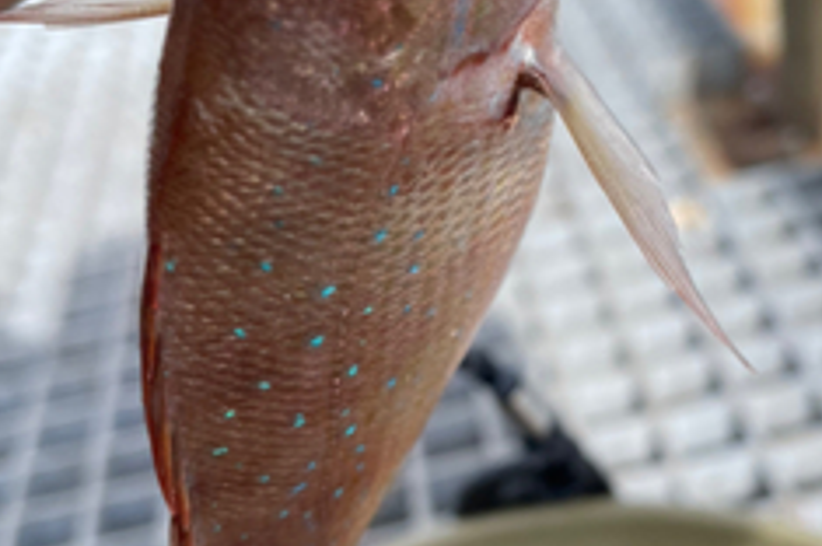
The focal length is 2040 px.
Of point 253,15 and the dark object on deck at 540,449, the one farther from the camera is the dark object on deck at 540,449.
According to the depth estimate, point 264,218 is 378 millimeters from the camera.
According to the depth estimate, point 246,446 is 409 millimeters from the camera.
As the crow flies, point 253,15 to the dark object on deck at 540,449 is 263 millimeters.
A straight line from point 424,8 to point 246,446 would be 97 millimeters long.
